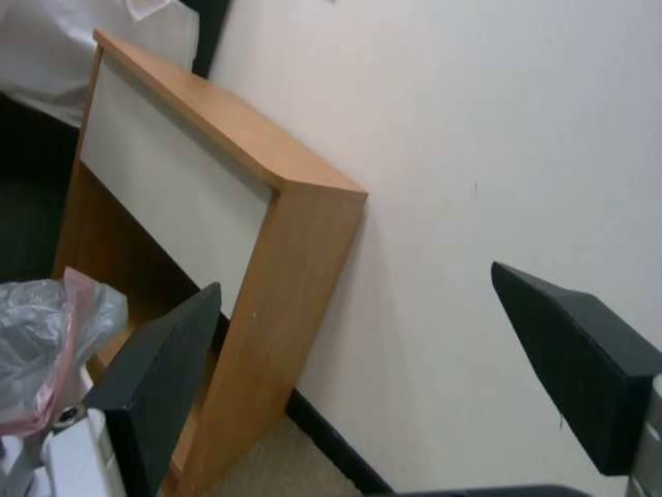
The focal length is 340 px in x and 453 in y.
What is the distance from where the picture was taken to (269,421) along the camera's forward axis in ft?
2.393

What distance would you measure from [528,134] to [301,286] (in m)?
0.438

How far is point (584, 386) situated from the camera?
0.080m

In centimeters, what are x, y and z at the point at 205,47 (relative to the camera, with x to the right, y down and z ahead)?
(-30.4, -37.0, 80.8)

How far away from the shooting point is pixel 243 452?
66.1 cm

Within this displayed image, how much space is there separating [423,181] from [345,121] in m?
0.190

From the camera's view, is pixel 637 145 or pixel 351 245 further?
pixel 351 245

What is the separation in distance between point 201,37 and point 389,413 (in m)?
0.776

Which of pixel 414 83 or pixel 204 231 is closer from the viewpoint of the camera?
pixel 204 231

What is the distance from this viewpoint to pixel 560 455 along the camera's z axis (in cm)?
57.9

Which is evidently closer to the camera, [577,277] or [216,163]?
[216,163]

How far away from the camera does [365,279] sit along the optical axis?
0.710 meters

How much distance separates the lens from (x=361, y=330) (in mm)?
720

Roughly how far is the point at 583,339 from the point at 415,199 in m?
0.596

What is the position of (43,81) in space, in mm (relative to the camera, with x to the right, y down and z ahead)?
(-460, -204, 532)

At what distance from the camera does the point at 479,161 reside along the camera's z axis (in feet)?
1.996

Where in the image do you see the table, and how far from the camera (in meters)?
(207, 180), 0.446 meters

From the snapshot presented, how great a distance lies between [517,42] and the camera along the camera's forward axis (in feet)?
1.883
